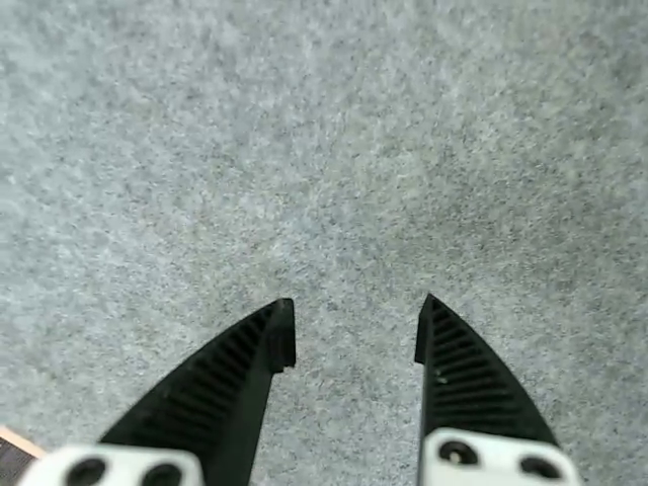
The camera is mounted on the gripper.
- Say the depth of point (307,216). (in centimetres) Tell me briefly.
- The camera is separated from point (307,216) by 16.3 centimetres.
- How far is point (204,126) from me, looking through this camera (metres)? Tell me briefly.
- Along the camera's viewing axis, point (204,126) is 0.149 metres out.
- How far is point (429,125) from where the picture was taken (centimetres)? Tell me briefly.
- The camera sees point (429,125) at a depth of 15.1 centimetres.
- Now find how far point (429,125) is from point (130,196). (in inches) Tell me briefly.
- The estimated distance from point (429,125) to point (130,196) is 4.1 inches.
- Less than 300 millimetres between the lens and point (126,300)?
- Yes.
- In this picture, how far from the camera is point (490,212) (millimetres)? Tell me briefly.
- The distance from the camera to point (490,212) is 165 millimetres.
